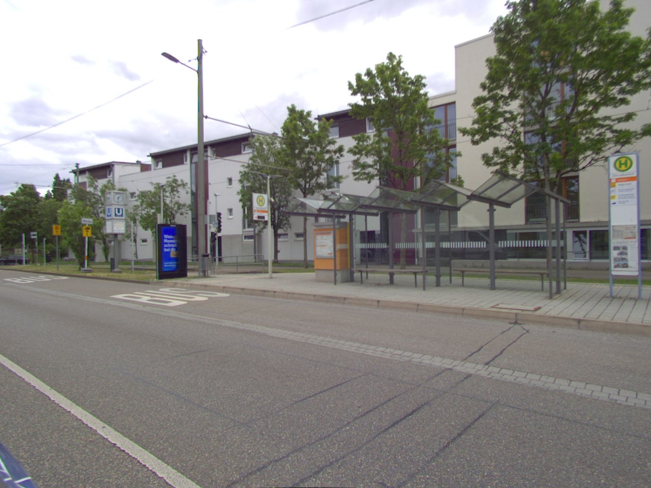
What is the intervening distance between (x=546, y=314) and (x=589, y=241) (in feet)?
52.3

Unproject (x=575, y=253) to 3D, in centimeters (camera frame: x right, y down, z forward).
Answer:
(1258, 48, 2096)

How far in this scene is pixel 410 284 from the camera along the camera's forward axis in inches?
498

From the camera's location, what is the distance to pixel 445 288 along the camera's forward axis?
11334 millimetres

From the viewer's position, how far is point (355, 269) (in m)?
13.1

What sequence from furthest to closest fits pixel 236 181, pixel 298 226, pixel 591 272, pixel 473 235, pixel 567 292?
pixel 236 181
pixel 298 226
pixel 473 235
pixel 591 272
pixel 567 292

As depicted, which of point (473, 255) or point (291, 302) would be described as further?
point (473, 255)

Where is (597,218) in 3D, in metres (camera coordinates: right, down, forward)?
(13.89, -1.28, 21.24)

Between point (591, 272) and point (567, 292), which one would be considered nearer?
point (567, 292)

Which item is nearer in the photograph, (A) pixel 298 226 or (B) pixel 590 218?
(B) pixel 590 218

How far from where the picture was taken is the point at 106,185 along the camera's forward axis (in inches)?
1792

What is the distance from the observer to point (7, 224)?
163 feet

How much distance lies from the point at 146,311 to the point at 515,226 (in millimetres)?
19242

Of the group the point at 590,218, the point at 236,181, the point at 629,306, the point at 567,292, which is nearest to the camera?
the point at 629,306

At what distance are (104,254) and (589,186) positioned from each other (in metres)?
43.3

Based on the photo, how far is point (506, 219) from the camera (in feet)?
78.7

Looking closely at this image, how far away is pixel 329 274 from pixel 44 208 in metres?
54.7

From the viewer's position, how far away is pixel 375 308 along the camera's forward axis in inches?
376

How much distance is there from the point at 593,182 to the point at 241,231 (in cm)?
2541

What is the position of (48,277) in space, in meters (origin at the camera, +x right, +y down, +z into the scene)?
(-16.52, 1.94, 23.67)

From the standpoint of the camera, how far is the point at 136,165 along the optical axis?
155ft

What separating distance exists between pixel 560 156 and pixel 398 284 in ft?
35.4

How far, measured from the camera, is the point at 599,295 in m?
9.32
